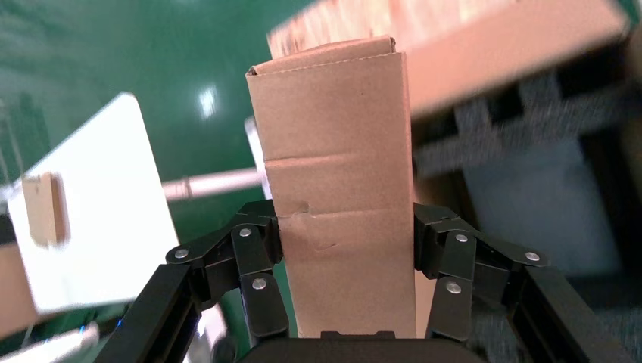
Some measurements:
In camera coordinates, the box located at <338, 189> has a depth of 129 mm.
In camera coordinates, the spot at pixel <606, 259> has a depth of 469 mm.
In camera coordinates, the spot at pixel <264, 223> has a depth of 133 mm.
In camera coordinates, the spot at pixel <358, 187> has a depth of 128 mm.
